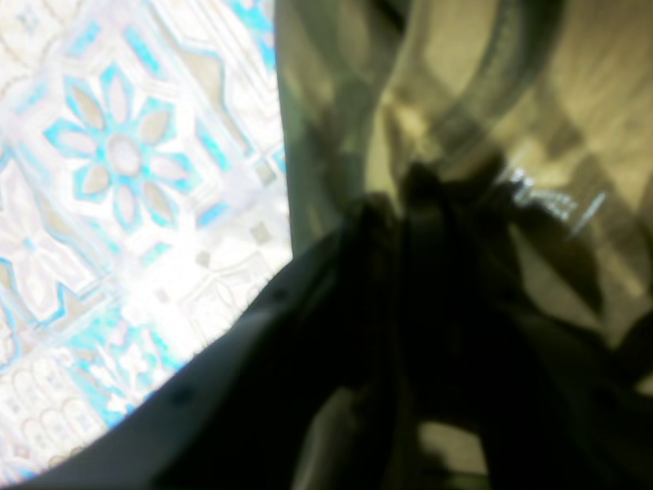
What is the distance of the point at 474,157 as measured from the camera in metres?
0.11

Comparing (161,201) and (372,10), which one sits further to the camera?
(161,201)

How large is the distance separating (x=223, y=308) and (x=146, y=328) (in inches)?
2.04

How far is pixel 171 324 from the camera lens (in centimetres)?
21.2

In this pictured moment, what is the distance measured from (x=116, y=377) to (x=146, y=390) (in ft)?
0.07

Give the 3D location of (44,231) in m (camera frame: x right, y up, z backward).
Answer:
(-0.129, 0.006, -0.232)

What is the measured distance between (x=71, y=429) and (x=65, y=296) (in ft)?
0.33

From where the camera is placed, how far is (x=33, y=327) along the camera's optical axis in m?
0.27

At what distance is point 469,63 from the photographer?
0.10 meters

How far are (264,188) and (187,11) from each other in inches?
2.35

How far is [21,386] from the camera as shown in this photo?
0.982 ft

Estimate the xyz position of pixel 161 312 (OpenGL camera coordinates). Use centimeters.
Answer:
(-7.1, -3.0, -21.2)

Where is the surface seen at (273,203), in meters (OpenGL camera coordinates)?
(-0.017, 0.014, -0.162)

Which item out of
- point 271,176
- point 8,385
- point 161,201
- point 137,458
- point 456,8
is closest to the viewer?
point 137,458

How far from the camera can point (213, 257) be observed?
0.18m

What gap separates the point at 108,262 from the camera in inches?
8.54

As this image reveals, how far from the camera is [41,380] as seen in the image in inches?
11.23

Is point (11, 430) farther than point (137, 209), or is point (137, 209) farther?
point (11, 430)

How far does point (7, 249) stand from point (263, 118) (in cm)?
17.6

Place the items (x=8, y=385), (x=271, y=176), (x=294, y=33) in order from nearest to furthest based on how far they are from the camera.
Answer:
(x=294, y=33) → (x=271, y=176) → (x=8, y=385)

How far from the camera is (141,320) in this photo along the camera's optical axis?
22.2cm

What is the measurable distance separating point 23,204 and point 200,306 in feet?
0.34

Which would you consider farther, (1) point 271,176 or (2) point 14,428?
(2) point 14,428
